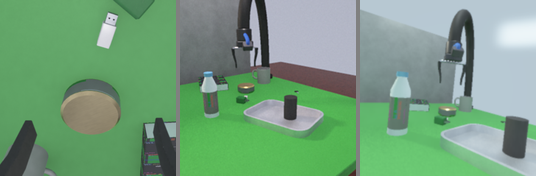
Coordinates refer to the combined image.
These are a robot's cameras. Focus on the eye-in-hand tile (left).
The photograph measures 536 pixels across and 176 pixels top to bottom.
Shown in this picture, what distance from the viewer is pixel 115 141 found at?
1.208 ft

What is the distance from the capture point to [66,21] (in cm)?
24.1

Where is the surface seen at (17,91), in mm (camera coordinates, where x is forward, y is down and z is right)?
(312, 5, -103)

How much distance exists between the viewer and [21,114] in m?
0.34

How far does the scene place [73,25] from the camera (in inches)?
9.55

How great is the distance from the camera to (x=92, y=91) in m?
0.26

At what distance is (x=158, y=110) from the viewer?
315mm

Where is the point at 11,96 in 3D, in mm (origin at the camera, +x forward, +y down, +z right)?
(320, 13, -114)

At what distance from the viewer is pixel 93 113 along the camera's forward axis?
0.28 meters

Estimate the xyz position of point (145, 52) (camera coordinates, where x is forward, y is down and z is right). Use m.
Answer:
(0.255, -0.046, 0.074)

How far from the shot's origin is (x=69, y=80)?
0.29 meters

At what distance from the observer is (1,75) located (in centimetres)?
29.7
